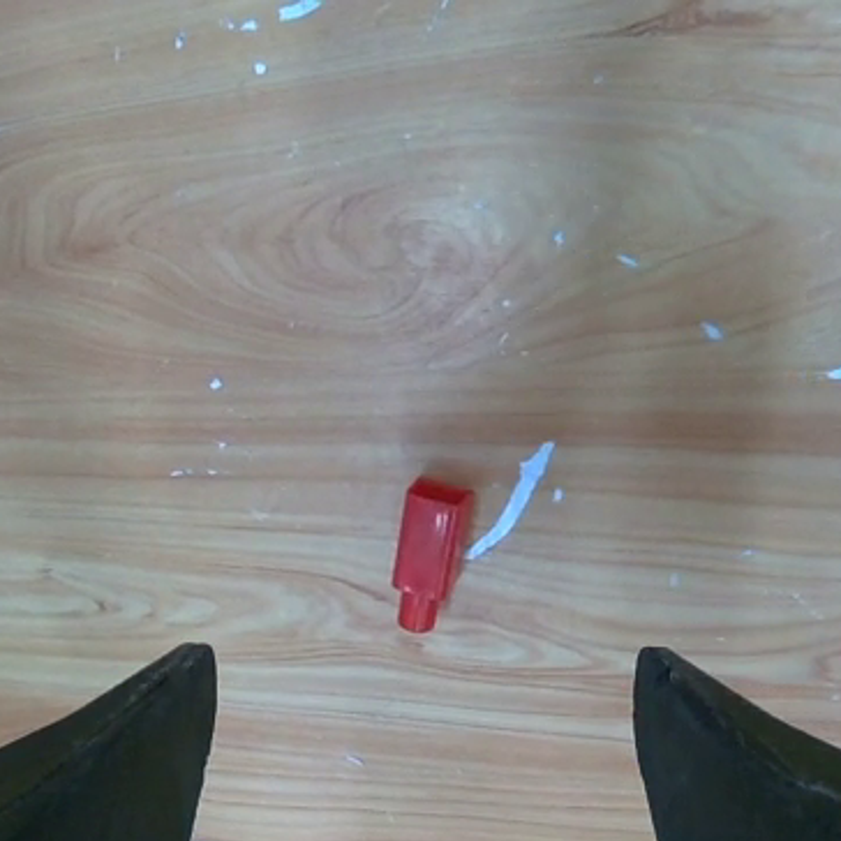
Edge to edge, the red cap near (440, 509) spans 1.4cm.
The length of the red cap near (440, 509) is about 3.5cm.
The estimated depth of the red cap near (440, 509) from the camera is 19.1cm.
